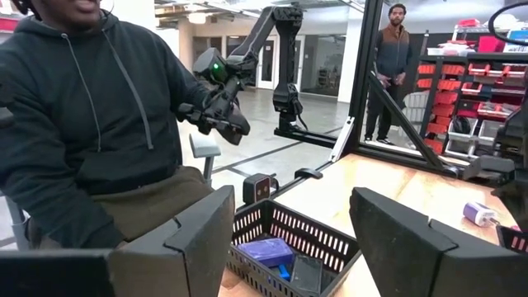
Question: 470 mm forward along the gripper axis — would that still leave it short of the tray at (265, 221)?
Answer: no

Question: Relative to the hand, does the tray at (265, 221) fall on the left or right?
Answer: Left!

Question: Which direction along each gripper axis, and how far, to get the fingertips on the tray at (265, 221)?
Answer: Left 10 mm, down 177 mm and forward 231 mm

